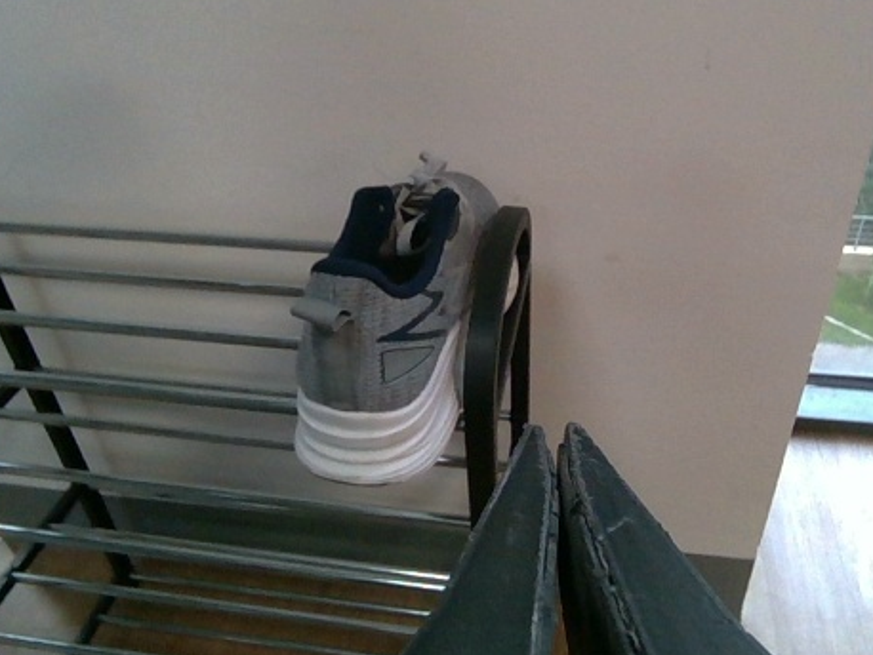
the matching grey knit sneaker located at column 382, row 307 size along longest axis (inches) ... 6.9
